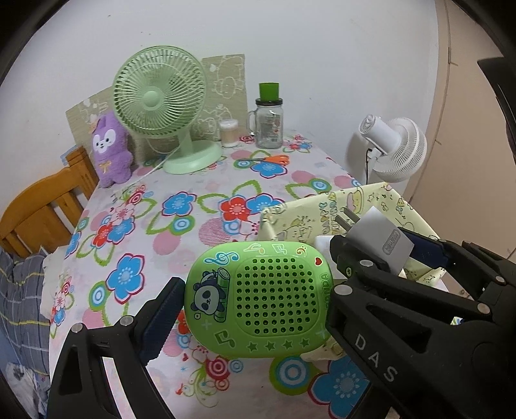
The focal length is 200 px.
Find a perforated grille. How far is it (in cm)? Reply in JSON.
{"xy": [258, 298], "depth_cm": 10.8}
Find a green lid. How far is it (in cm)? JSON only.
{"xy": [269, 91], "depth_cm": 41.9}
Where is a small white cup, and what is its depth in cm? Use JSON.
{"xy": [228, 133], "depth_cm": 52.6}
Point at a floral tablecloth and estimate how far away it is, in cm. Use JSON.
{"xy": [181, 206], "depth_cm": 37.7}
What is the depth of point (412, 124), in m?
0.509
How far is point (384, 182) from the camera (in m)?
0.243
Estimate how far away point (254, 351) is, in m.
0.089
